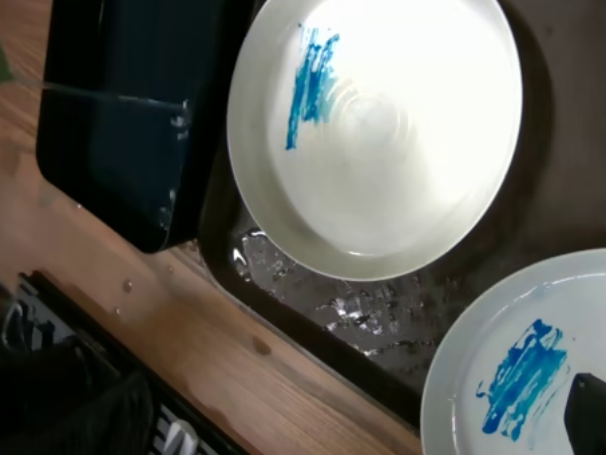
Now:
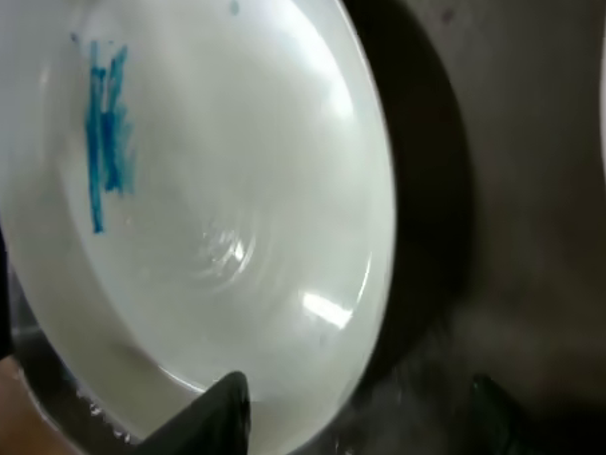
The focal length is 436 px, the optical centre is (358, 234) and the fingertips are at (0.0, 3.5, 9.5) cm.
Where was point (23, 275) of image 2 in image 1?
[236, 173]
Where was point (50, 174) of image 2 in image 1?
[259, 112]
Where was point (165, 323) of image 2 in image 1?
[333, 207]
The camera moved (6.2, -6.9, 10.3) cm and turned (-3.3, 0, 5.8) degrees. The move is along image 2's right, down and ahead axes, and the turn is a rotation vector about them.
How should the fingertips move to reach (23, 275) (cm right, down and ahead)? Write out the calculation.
Same point in image 1: (236, 173)
Lens distortion: small
Without the rotation = (236, 173) rotated by (3.3, 0, -5.8) degrees = (228, 160)
Disparity in x = 228 - 23 = 205 px
Pixels from centre = 228 - 358 = -130 px
Depth = (focal length * move right - pixels from centre * move ahead) / disparity = (436 * 6.2 - (-130) * 10.3) / 205 = (2703.2 - (-1339)) / 205 = 4042.2 / 205 = 19.7 cm
Right of the camera ~ -15.4 cm
Down from the camera ~ 1.9 cm
Offset = (right, down, depth) - fingertips = (-15.4, 1.9, 19.7) - (0.0, 3.5, 9.5) = (-15.4, -1.6, 10.2) cm
Is that point where the fingertips would close? no
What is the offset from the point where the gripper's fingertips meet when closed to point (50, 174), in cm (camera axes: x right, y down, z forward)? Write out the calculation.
Same point in image 1: (259, 112)
Lens distortion: small
Without the rotation = (259, 112) rotated by (3.3, 0, -5.8) degrees = (244, 95)
Disparity in x = 244 - 50 = 194 px
Pixels from centre = 244 - 358 = -114 px
Depth = (focal length * move right - pixels from centre * move ahead) / disparity = (436 * 6.2 - (-114) * 10.3) / 194 = (2703.2 - (-1174.2)) / 194 = 3877.4 / 194 = 20.0 cm
Right of the camera ~ -14.4 cm
Down from the camera ~ -2.8 cm
Offset = (right, down, depth) - fingertips = (-14.4, -2.8, 20.0) - (0.0, 3.5, 9.5) = (-14.4, -6.3, 10.5) cm
Is that point where the fingertips would close? no
